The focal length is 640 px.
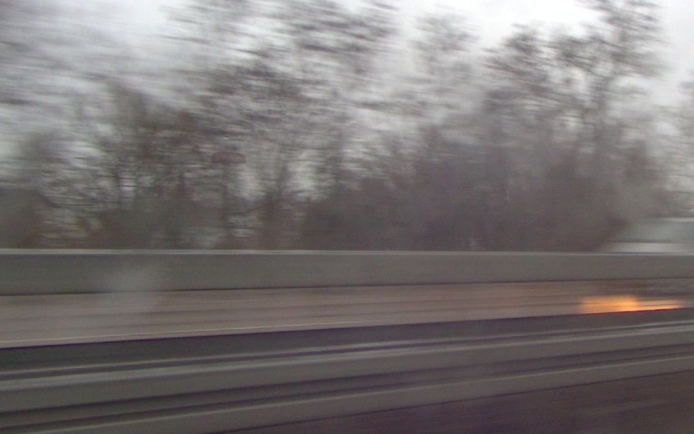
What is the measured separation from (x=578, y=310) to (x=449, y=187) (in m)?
18.7

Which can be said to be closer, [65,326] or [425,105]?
[65,326]

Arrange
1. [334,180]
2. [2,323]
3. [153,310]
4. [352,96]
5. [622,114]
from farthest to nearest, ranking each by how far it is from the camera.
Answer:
[622,114], [334,180], [352,96], [153,310], [2,323]

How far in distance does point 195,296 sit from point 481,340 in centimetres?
162

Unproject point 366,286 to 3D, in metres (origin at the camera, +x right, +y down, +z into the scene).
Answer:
(0.12, 0.38, 3.69)

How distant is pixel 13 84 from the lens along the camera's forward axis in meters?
17.2

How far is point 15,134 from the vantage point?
1815cm

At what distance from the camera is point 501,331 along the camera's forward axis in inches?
171

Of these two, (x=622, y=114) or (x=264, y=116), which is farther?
(x=622, y=114)

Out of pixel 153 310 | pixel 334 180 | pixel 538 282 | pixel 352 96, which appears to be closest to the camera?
pixel 153 310

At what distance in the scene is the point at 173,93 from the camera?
62.7ft

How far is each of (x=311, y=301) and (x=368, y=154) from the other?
723 inches

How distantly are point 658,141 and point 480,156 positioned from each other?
12.1m

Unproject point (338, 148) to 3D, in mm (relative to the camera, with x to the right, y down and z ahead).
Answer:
(-210, -2198, 21789)

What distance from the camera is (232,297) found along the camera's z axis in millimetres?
3313

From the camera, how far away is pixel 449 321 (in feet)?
14.7

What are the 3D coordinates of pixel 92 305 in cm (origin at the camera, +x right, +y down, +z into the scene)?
(-113, 38, 307)

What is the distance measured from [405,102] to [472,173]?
416cm

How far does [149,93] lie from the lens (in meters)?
19.2

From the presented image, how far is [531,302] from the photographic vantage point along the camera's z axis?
4350mm

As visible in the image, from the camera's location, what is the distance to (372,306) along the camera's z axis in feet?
12.8

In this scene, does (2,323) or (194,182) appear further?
(194,182)

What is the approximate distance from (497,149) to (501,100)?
7.45 feet
